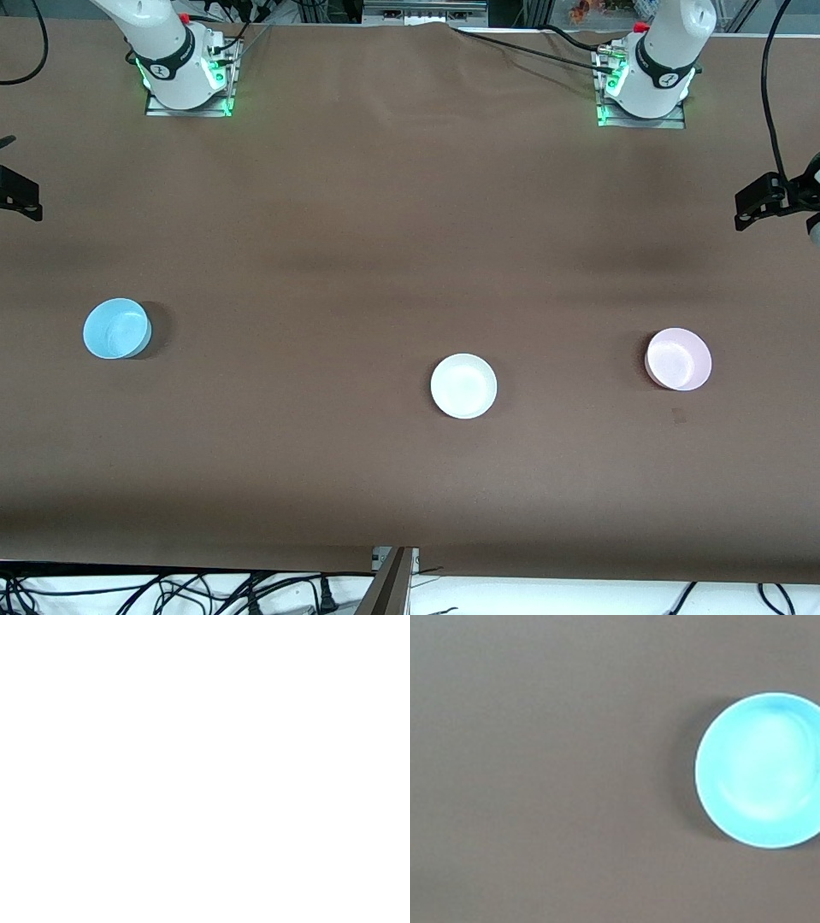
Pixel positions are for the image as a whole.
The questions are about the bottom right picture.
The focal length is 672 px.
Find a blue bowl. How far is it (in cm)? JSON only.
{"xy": [772, 769], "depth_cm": 55.4}
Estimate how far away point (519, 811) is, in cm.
56.0
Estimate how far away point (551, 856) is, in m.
0.570
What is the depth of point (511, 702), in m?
0.539
